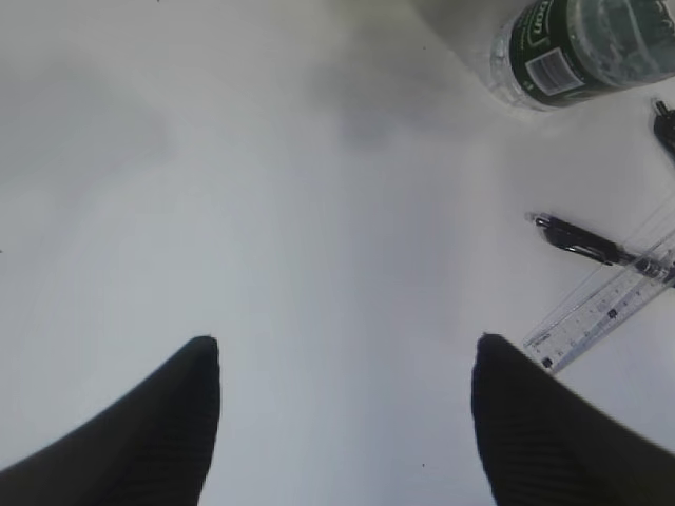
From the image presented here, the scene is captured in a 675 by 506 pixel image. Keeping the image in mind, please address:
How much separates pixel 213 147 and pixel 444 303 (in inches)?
6.45

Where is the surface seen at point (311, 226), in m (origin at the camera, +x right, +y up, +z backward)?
(-0.015, 0.006, -0.301)

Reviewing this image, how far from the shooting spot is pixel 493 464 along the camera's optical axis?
0.107m

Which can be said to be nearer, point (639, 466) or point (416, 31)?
point (639, 466)

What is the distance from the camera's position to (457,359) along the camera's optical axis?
320mm

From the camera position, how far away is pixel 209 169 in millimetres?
290

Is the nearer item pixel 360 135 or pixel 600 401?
pixel 360 135

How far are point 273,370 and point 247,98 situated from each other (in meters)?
0.157

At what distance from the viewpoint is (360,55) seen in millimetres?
298

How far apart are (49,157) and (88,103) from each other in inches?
1.39

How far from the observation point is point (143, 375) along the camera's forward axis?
0.293 m

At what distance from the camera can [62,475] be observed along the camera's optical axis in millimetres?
68

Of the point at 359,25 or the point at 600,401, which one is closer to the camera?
the point at 359,25

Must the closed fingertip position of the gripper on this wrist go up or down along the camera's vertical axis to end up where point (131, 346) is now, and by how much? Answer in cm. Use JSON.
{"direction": "down", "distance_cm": 3.0}

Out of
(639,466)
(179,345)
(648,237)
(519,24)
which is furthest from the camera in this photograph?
(648,237)

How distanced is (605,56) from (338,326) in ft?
0.630

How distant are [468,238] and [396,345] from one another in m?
0.078

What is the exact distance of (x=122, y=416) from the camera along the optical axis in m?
0.084

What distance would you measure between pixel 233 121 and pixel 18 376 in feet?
0.595

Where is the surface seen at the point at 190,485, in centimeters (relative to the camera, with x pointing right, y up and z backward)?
(-2.8, -4.8, -10.0)

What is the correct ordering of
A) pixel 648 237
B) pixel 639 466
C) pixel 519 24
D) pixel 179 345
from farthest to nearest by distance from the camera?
pixel 648 237 → pixel 179 345 → pixel 519 24 → pixel 639 466

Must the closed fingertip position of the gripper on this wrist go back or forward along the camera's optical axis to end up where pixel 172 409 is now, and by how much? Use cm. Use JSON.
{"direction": "back", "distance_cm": 3.1}

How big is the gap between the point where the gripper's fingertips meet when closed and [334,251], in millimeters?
185

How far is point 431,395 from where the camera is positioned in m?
0.319

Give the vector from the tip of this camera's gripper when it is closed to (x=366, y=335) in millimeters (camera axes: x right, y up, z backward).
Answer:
(15, -28, -190)

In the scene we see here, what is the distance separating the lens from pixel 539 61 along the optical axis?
0.257 m

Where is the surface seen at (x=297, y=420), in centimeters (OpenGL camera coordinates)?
(-2.3, -10.9, -30.8)
